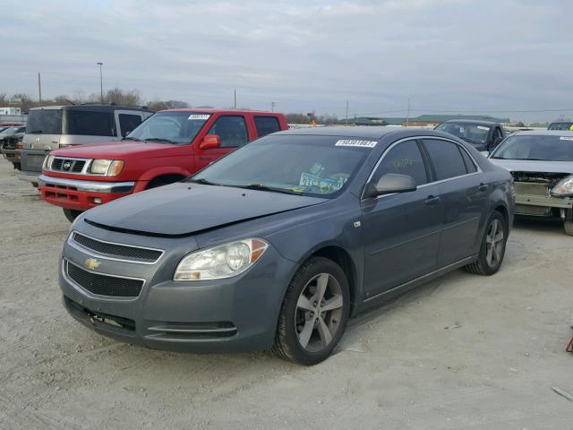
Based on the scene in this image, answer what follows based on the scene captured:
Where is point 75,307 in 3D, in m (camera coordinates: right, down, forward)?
(-1.44, 0.63, 3.86)

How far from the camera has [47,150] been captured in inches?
414

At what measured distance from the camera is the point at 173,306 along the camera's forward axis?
11.1 feet

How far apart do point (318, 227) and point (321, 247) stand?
143mm

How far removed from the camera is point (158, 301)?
3.37 meters

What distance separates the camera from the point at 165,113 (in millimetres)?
8836

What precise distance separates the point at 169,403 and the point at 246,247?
1031mm

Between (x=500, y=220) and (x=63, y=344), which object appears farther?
(x=500, y=220)

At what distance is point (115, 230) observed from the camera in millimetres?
3721

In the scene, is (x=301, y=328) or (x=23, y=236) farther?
(x=23, y=236)

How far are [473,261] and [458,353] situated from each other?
6.56ft

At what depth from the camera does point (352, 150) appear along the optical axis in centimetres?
476

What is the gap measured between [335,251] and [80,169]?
454 cm

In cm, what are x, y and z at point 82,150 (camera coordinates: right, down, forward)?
(-275, -88, 767)

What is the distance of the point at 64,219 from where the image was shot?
911cm

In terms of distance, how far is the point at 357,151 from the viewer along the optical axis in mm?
4727

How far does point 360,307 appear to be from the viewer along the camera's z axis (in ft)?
14.3

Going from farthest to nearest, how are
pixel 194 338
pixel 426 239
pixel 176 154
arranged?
pixel 176 154 → pixel 426 239 → pixel 194 338

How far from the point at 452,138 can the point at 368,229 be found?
2.20 metres

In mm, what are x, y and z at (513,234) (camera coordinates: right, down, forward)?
(3523, 299, 8805)

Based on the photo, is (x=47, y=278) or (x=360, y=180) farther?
(x=47, y=278)

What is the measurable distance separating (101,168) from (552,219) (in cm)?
665

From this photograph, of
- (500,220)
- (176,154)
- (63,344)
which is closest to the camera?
(63,344)
